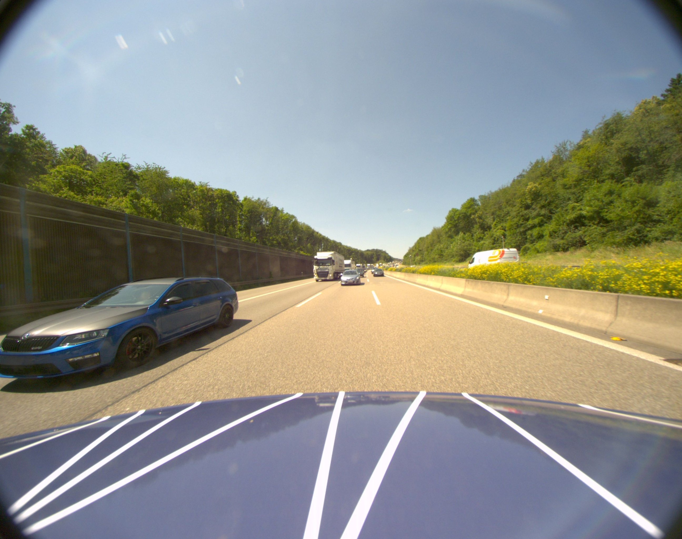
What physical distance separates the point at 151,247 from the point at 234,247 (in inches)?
382

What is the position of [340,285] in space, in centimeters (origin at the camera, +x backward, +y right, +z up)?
(-2397, -20, -129)

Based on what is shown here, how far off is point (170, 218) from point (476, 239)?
7910 cm

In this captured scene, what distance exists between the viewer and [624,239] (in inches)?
1078

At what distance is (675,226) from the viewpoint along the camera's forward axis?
2378 cm

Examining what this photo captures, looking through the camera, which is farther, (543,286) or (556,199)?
(556,199)

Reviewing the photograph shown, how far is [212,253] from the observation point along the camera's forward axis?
20309mm

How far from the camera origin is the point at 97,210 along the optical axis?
11.7m

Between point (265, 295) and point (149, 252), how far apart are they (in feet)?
23.5

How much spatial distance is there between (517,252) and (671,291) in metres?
18.0

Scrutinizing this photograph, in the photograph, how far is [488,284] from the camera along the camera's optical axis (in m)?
9.66

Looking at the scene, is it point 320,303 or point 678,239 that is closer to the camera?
point 320,303

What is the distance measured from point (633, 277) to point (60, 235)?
62.7 feet

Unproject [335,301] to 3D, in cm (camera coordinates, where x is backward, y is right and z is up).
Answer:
(-1224, -33, -149)

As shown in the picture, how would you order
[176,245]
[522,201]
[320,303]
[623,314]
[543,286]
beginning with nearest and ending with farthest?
[623,314]
[543,286]
[320,303]
[176,245]
[522,201]

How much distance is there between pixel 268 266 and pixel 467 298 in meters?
26.2

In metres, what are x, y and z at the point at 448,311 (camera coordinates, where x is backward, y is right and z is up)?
(-8.42, 3.74, -1.39)

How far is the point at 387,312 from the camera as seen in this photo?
8.90m

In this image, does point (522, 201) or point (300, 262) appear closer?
point (300, 262)

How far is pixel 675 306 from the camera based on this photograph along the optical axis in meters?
4.34

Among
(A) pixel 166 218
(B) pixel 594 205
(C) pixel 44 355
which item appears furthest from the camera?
(A) pixel 166 218

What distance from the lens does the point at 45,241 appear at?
963 centimetres

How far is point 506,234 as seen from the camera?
61485 mm
